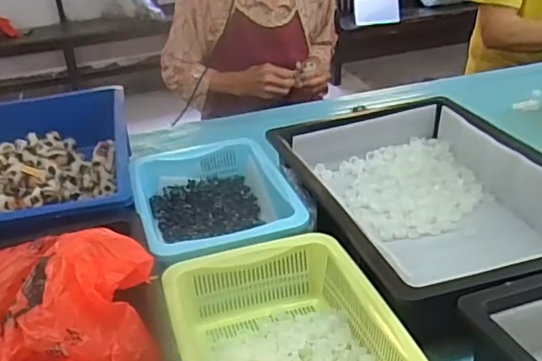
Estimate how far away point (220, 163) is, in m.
0.786
